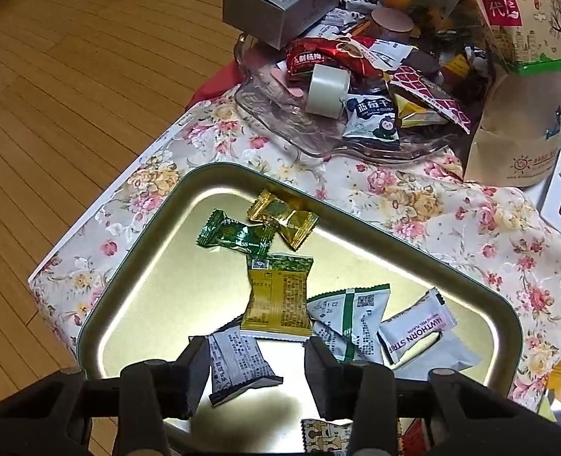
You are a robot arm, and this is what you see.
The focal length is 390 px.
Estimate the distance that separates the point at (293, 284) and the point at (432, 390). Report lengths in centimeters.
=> About 19.5 cm
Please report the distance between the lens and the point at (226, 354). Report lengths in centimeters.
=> About 24.5 cm
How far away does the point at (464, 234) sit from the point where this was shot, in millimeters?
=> About 310 mm
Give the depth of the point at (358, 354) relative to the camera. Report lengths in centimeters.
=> About 25.1 cm
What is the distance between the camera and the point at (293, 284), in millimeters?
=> About 276 mm
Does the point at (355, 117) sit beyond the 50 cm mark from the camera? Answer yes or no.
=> No
